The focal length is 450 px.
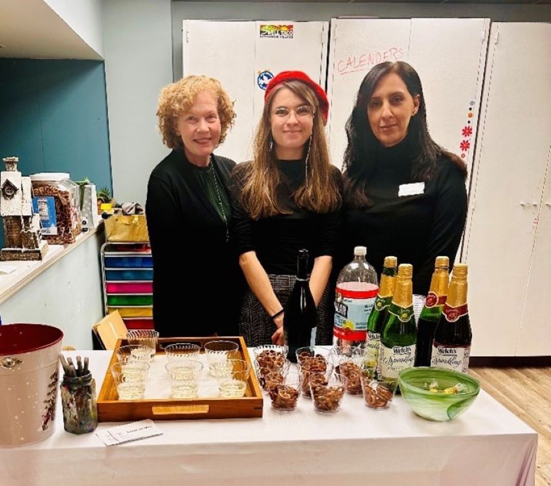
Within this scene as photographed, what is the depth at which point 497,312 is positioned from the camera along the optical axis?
118 inches

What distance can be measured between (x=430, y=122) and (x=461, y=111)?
0.66 feet

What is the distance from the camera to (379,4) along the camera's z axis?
10.1ft

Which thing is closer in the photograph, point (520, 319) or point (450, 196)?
point (450, 196)

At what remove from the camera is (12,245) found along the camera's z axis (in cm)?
162

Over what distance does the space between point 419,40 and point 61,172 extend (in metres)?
2.52

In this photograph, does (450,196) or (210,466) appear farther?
(450,196)

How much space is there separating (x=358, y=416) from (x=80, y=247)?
1.79 meters

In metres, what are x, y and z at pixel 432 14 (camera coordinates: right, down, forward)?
(1.09, -1.58, 3.09)

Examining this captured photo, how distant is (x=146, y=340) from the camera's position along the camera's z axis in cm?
118

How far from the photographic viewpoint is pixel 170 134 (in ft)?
5.90

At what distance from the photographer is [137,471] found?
865 millimetres

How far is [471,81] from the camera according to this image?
2.70 m

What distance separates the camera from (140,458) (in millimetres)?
860

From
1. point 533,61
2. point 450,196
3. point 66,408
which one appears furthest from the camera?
point 533,61

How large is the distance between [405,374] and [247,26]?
231 centimetres

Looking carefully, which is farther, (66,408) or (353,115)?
(353,115)

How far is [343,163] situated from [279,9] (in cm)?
170

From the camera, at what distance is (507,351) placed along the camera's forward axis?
10.00 feet

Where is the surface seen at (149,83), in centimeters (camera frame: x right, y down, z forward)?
(-86, -109, 304)

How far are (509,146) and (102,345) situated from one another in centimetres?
272

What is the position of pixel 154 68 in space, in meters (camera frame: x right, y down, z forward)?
(-0.82, -1.19, 3.03)

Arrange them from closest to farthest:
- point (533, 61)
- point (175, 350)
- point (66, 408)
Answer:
point (66, 408) → point (175, 350) → point (533, 61)
